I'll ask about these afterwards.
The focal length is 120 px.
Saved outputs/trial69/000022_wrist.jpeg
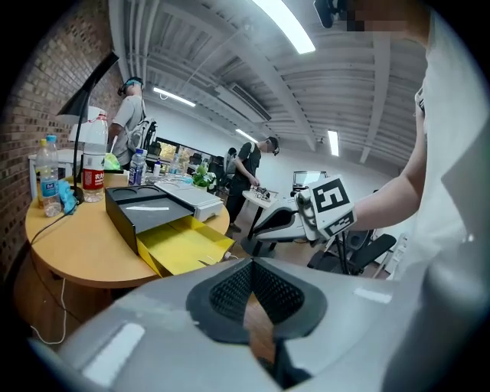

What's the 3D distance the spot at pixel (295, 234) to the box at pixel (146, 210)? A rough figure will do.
That's roughly 0.4 meters.
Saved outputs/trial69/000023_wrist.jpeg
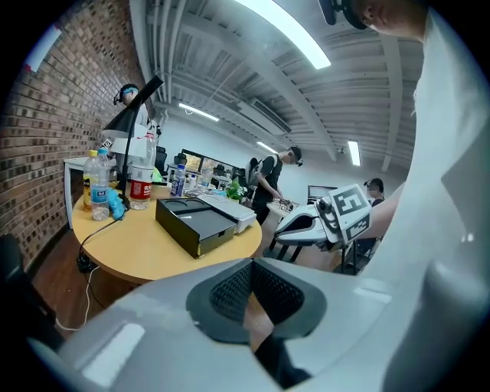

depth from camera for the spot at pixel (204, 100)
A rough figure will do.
Roughly 2.7 meters from the viewpoint.
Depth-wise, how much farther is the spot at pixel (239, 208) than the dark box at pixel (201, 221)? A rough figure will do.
The spot at pixel (239, 208) is farther by 0.2 meters.
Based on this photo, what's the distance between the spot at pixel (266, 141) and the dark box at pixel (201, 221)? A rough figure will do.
Around 4.8 meters.
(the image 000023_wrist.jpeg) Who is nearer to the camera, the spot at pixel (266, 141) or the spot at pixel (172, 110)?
It's the spot at pixel (172, 110).
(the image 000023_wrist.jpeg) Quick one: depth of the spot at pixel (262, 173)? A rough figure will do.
The depth is 1.5 meters.
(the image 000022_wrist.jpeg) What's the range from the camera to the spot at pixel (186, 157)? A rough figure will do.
Looks like 3.8 meters.
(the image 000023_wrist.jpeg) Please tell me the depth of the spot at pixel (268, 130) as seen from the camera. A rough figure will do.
Maybe 3.1 meters.
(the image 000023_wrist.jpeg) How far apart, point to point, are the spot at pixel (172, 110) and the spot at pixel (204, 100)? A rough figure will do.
I get 1.0 meters.
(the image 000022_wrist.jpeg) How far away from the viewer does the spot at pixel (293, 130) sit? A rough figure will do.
3.2 meters or so.
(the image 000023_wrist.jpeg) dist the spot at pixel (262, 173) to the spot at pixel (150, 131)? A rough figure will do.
Estimated: 1.3 meters.
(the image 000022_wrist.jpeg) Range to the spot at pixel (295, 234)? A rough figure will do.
The camera is 0.2 meters from the spot at pixel (295, 234).
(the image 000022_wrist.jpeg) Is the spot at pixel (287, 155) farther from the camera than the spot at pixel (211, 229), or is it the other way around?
I'd go with the spot at pixel (287, 155).
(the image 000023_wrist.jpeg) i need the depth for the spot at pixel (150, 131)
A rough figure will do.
Depth: 0.3 meters.
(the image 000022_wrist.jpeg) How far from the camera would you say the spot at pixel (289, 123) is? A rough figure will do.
About 3.0 meters from the camera.
